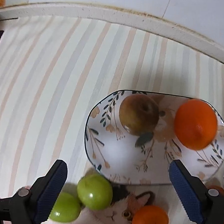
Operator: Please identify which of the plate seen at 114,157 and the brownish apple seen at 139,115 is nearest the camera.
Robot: brownish apple
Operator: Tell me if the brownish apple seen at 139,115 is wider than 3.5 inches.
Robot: No
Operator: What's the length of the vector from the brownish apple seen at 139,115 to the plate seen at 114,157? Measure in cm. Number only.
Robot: 8.8
